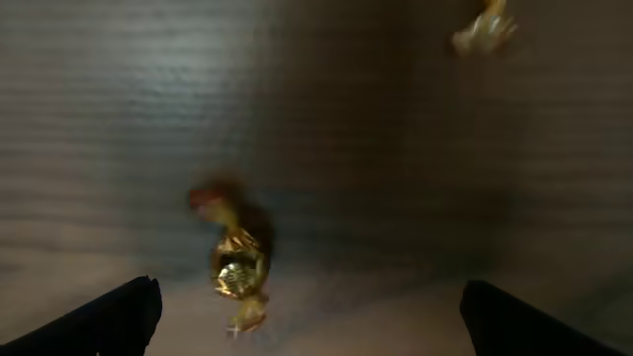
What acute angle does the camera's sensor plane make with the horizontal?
approx. 18°

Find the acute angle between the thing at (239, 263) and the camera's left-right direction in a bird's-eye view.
approx. 82°

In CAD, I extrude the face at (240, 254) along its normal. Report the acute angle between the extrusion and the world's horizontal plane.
approx. 69°

